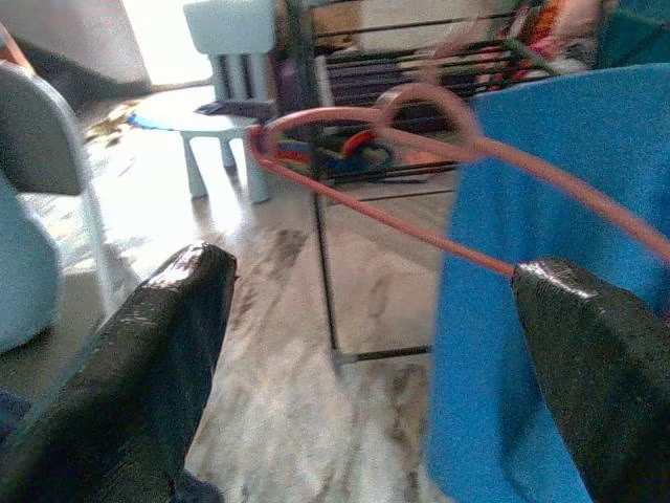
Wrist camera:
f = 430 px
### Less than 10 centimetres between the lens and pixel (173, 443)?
Yes

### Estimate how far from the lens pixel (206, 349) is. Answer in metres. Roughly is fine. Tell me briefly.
Seen from the camera, pixel (206, 349) lies at a depth of 0.08 metres.

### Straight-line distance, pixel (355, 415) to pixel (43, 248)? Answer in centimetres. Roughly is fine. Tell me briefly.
Pixel (43, 248) lies at a distance from pixel (355, 415) of about 62 centimetres.

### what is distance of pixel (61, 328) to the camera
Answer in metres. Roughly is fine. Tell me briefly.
Relative to the camera, pixel (61, 328) sits at a depth of 0.58 metres.

